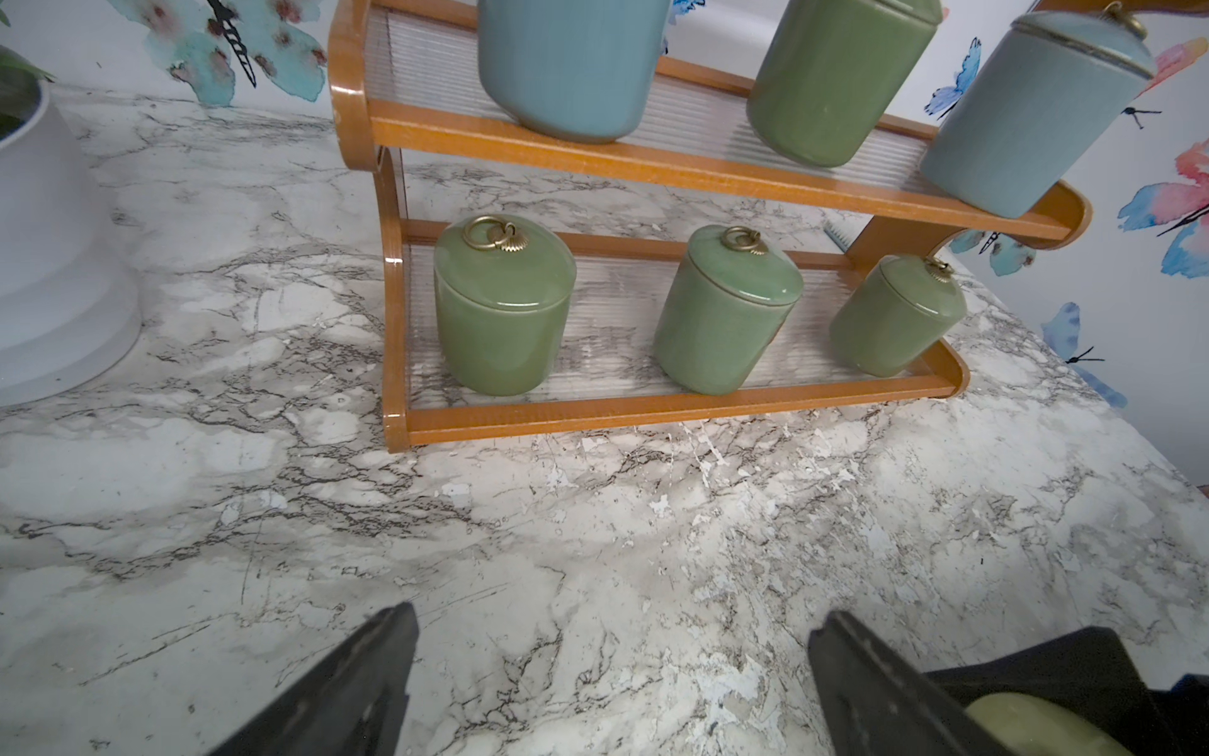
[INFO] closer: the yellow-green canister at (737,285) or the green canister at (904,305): the yellow-green canister
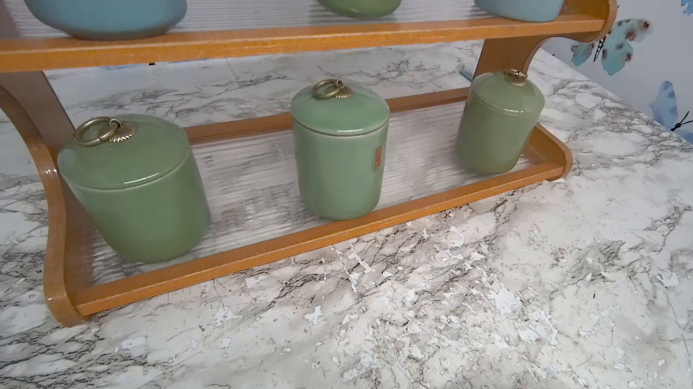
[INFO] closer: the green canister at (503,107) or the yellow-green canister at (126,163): the yellow-green canister
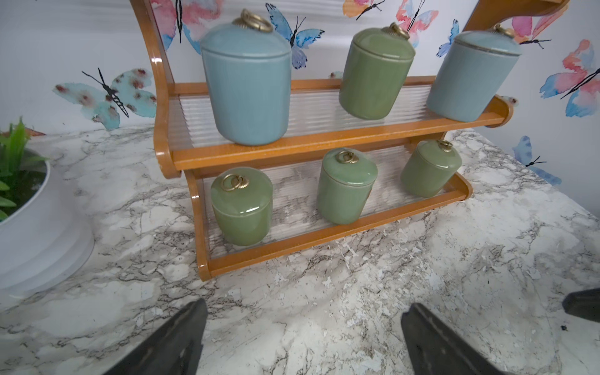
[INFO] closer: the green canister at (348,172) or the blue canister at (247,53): the blue canister
